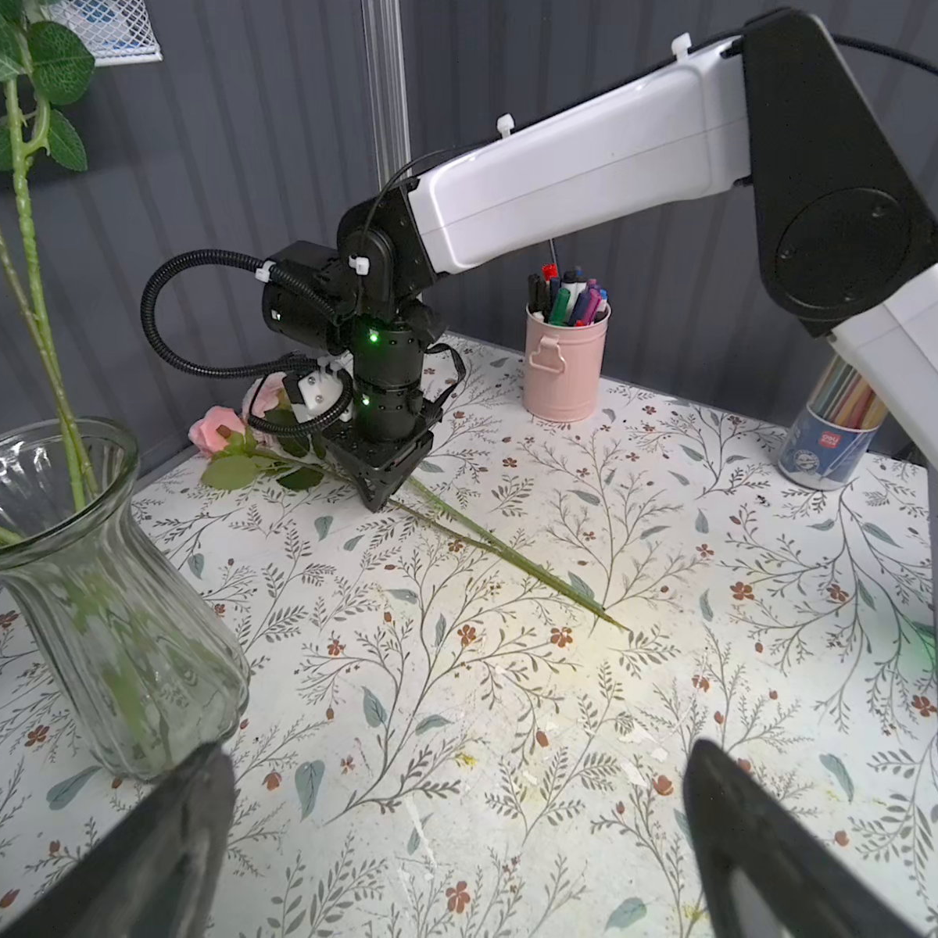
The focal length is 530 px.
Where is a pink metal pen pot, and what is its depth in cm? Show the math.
Position in the image: (564, 349)
Endpoints: (561, 422), (568, 327)
Span in the image = √((568 - 561)² + (422 - 327)²) = 95 px
Actual span ≈ 10.8 cm
Distance = focal length × actual span / span in the image = 530 × 10.8 / 95 = 60.3 cm
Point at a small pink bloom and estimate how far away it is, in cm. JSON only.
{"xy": [220, 424], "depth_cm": 57.3}
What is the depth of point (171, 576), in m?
0.311
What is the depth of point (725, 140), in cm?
24.2
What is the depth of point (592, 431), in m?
0.617
